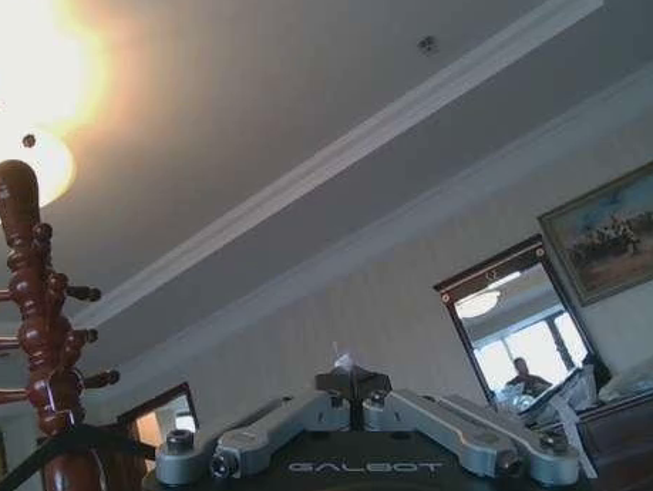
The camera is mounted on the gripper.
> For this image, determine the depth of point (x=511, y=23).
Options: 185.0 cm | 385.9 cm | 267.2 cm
267.2 cm
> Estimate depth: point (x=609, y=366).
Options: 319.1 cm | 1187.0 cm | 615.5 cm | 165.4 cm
319.1 cm
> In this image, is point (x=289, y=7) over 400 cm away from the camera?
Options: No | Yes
No
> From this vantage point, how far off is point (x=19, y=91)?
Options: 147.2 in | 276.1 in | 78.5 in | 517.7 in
78.5 in
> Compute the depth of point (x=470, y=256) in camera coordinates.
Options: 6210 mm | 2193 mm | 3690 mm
3690 mm
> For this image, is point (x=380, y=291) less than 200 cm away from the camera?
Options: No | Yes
No
